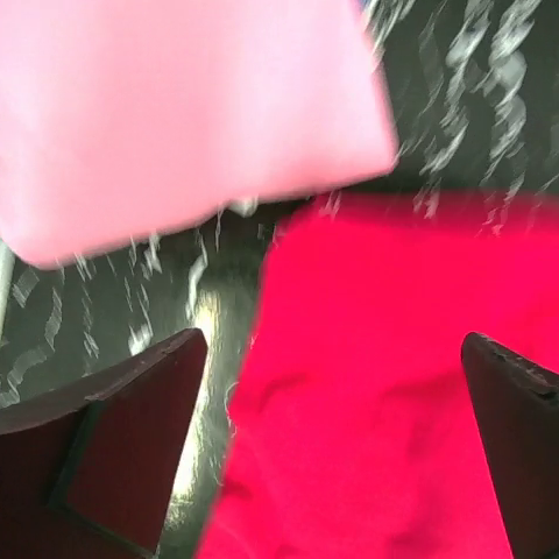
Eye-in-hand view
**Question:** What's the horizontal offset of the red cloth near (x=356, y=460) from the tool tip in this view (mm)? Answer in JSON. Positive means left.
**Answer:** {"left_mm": -17}

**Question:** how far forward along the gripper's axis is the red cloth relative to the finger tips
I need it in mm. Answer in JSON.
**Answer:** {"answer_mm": 59}

